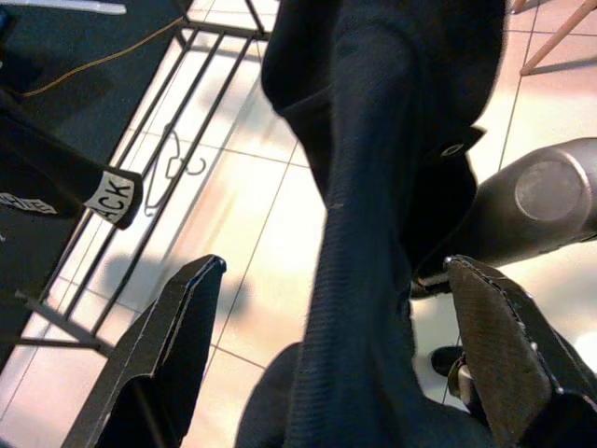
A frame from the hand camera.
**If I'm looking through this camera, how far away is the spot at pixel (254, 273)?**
~103.0 cm

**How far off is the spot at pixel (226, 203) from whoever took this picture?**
~112.1 cm

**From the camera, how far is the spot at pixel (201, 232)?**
~111.0 cm

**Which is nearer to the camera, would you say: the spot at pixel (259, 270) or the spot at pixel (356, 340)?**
the spot at pixel (356, 340)

